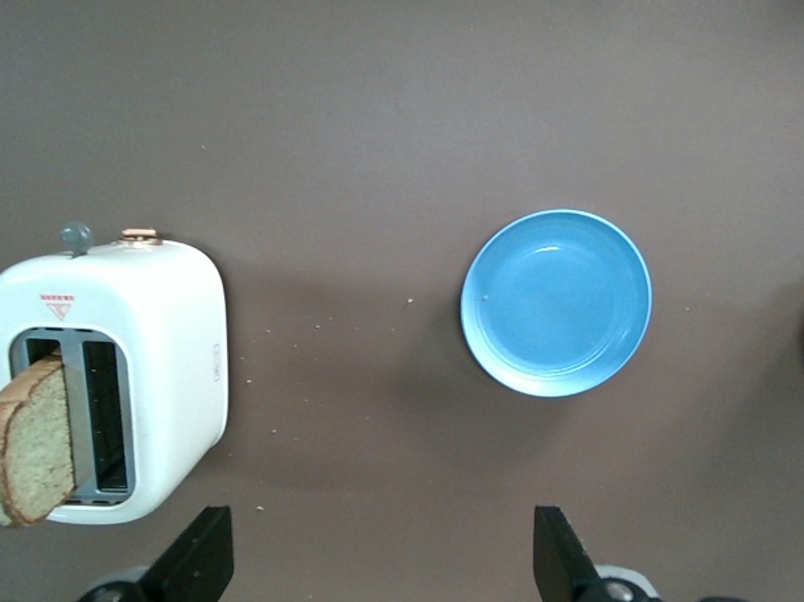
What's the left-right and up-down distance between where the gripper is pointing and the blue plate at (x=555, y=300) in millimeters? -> right: 156 mm and up: 52 mm
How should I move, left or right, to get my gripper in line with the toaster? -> left
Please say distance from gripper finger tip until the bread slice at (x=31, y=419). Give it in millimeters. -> 326 mm
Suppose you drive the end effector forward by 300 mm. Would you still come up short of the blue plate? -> yes
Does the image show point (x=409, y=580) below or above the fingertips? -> below
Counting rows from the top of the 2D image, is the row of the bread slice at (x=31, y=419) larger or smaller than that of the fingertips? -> smaller
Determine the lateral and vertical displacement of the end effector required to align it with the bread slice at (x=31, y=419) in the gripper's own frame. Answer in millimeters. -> left: 263 mm and down: 23 mm
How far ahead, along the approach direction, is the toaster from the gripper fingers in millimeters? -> 221 mm
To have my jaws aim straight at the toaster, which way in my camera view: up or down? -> up
